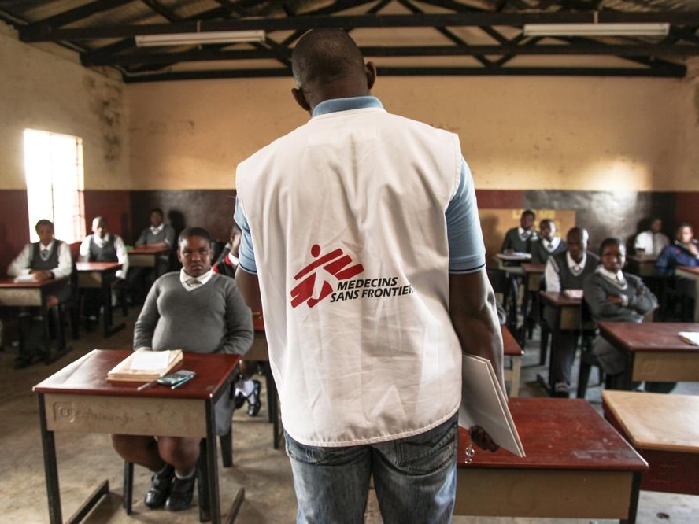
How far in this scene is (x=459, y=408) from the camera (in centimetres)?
100

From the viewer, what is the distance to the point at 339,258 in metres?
0.81

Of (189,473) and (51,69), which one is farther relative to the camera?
(51,69)

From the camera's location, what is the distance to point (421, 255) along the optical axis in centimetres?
83

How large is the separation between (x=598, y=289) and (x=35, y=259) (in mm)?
4966

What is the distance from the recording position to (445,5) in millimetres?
7274

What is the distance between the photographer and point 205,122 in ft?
25.8

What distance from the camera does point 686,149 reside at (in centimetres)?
732

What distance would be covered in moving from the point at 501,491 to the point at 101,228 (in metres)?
5.66

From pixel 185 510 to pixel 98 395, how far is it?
79 cm

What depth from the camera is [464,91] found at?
770cm

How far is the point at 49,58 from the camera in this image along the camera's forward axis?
595 centimetres

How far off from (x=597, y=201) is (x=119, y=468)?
7414 millimetres

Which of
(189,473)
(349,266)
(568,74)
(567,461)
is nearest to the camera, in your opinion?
(349,266)

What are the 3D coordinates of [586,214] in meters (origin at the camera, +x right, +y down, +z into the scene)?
(3.66, -0.74, 7.72)

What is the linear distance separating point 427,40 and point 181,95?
3.91 m

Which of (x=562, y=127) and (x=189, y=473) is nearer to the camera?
(x=189, y=473)

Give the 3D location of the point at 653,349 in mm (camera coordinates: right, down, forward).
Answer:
(1518, 438, 2493)

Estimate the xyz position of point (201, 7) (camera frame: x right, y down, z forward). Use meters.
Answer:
(-1.99, -3.42, 6.70)

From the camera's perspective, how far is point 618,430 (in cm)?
175

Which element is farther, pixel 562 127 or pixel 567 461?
pixel 562 127

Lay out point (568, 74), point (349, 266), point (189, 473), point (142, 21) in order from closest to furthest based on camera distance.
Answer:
1. point (349, 266)
2. point (189, 473)
3. point (142, 21)
4. point (568, 74)

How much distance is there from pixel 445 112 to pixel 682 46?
3070 millimetres
